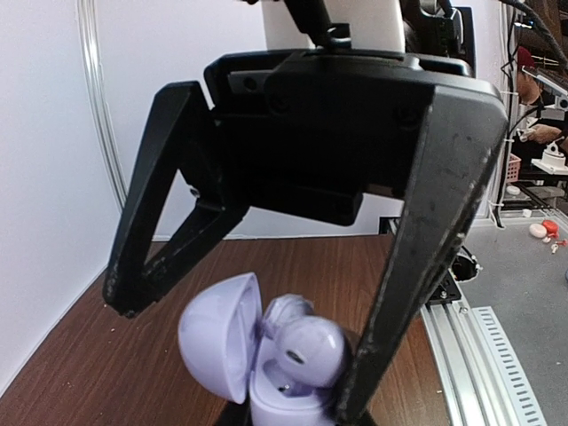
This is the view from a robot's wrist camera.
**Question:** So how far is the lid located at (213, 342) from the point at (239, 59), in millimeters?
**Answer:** 98 millimeters.

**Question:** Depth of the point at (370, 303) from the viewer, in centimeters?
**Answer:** 48.0 centimeters.

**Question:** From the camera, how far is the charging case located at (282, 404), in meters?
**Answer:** 0.053 meters.

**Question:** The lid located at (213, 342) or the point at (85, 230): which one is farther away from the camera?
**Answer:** The point at (85, 230).

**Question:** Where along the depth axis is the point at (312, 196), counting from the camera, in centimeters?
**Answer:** 11.7 centimeters.

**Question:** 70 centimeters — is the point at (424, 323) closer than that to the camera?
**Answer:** Yes.

